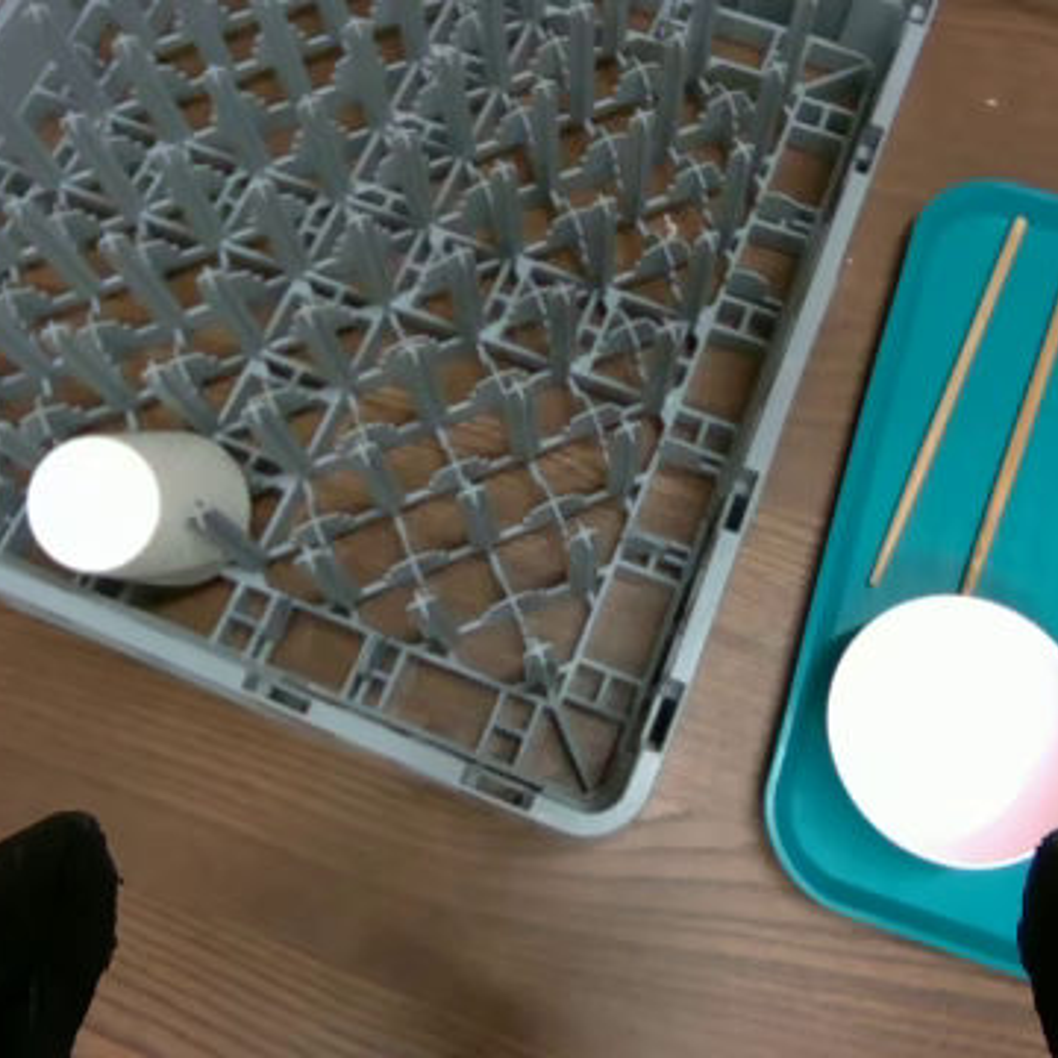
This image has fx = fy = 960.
**Question:** Before I do anything, I need to know how wide the white cup is.
**Answer:** 6.2 cm

**Question:** What is the real-world size of the white cup at its longest?
**Answer:** 9.8 cm

